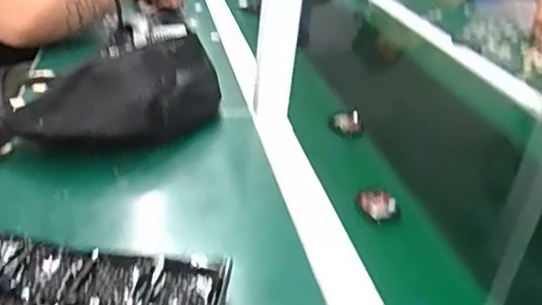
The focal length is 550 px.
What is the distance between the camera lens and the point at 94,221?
519 millimetres

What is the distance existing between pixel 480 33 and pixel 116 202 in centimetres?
97.8

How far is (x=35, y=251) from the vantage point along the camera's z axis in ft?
1.44

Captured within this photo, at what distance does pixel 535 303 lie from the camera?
141.0 centimetres

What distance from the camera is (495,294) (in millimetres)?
945

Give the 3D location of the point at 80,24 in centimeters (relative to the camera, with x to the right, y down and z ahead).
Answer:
(-30.2, -20.2, 85.8)

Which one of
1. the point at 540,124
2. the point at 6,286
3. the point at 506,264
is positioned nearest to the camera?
the point at 6,286

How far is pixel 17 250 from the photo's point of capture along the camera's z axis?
0.44 m

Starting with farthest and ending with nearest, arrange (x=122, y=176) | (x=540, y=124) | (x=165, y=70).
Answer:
(x=540, y=124) → (x=165, y=70) → (x=122, y=176)

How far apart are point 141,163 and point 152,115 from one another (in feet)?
0.19

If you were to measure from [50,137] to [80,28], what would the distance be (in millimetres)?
364

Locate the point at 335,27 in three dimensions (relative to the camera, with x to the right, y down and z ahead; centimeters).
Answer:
(27.0, -52.8, 231.2)

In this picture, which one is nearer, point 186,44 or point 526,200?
point 186,44

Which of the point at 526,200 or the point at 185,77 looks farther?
the point at 526,200

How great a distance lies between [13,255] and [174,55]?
31.7cm

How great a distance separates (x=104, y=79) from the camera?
605 mm

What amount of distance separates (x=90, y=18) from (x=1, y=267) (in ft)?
1.75

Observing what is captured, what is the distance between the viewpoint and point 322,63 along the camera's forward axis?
96.74 inches

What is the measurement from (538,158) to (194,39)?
530 millimetres

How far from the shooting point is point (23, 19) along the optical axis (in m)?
0.82

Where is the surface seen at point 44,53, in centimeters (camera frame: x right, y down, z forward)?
(-35.4, -15.5, 84.7)

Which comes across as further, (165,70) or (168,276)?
(165,70)

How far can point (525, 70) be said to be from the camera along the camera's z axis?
38.94 inches
